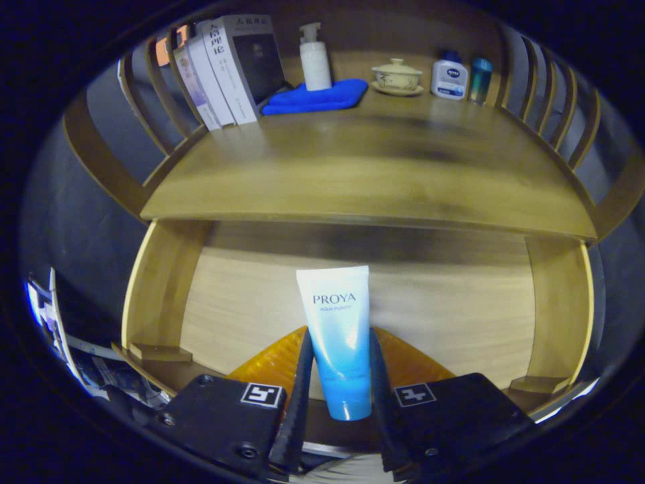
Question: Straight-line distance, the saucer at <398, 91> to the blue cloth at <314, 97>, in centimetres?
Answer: Approximately 13.3 cm.

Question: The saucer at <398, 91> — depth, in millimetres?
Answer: Somewhere near 240 mm.

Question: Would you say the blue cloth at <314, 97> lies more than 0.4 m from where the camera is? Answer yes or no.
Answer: No.

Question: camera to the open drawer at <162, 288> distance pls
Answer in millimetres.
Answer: About 218 mm.

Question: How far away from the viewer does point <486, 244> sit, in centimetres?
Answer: 23.4 cm from the camera.

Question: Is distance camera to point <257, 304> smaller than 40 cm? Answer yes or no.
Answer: Yes.

